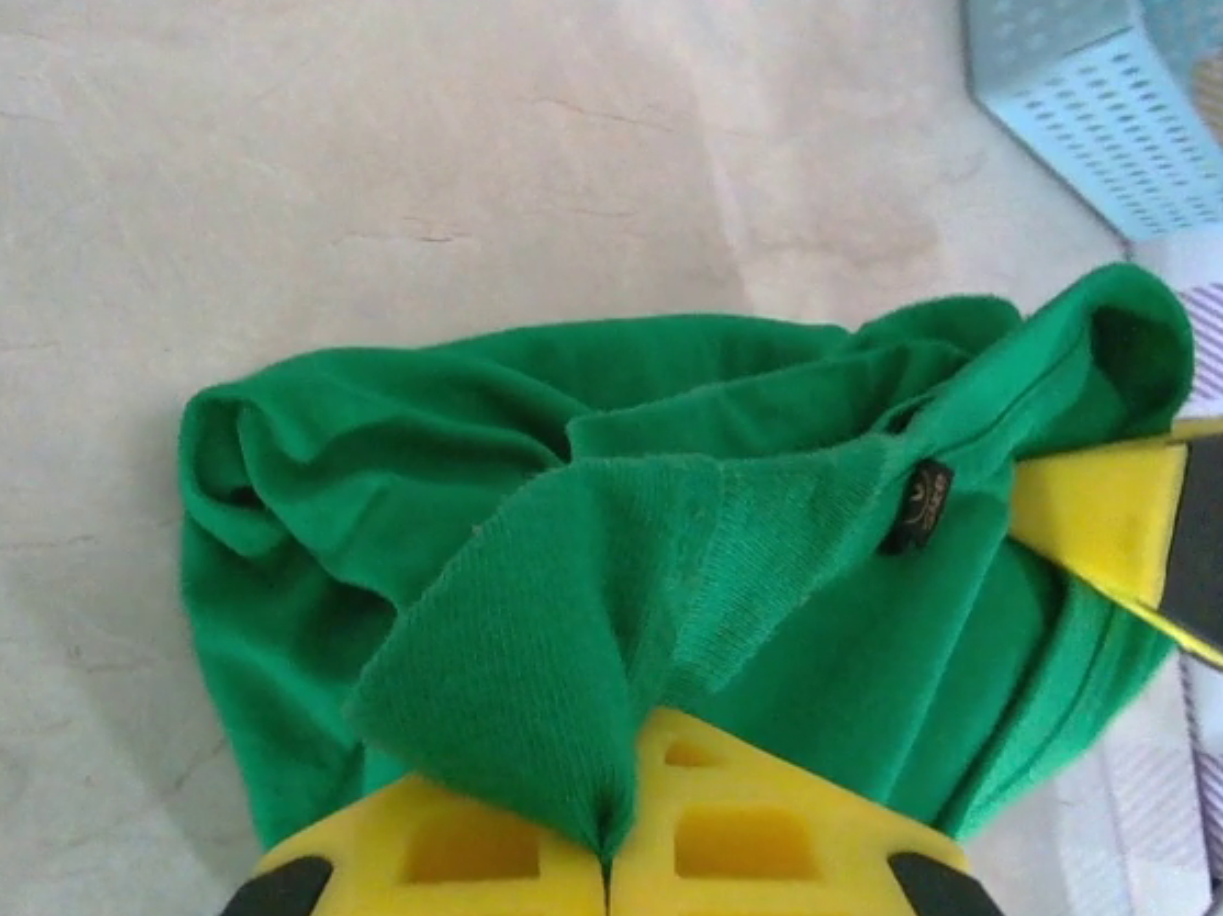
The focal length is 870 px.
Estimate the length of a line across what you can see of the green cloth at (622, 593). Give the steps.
Actual size: about 17.7 cm
Edge pixels: (197, 639), (1029, 551)
Size in the image = sqrt((1029 - 197)^2 + (639 - 551)^2) = 837 px
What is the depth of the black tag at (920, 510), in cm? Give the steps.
Actual size: about 1.8 cm
Edge pixels: (905, 549), (939, 461)
Size in the image = sqrt((939 - 905)^2 + (549 - 461)^2) = 94 px
Depth = focal length * actual size / size in the image = 870 * 1.8 / 94 = 16.7 cm
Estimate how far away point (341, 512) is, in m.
0.152
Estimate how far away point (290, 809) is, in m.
0.157
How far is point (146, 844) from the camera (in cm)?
15.0
